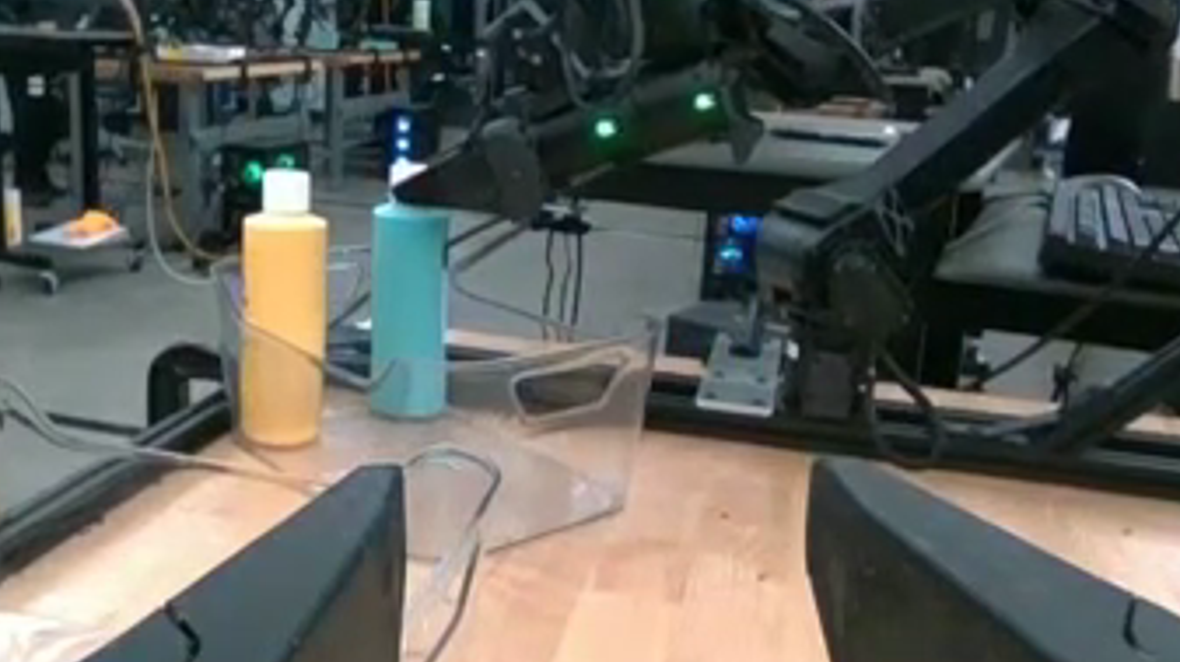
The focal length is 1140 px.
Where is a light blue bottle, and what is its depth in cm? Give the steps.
Position in the image: (407, 229)
Edges: (409, 204), (409, 418)
Span in pixels = 418 − 204 = 214 px
Real span ≈ 14.0 cm
Depth = focal length × real span ÷ span in pixels = 1140 × 14.0 ÷ 214 = 74.6 cm
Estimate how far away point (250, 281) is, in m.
0.669
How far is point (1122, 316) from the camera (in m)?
0.947
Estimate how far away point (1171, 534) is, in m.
0.626
